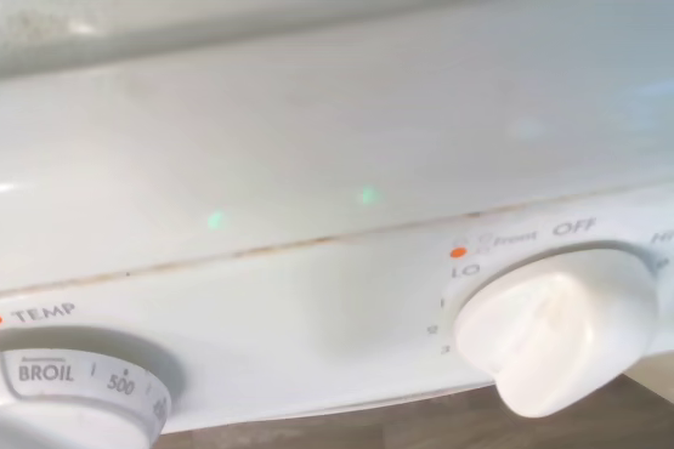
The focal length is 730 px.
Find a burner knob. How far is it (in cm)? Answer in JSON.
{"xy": [559, 328], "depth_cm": 17.0}
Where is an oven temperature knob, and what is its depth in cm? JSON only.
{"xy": [44, 443], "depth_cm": 16.6}
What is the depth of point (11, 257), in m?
0.146
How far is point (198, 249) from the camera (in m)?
0.151
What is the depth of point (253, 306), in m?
0.171
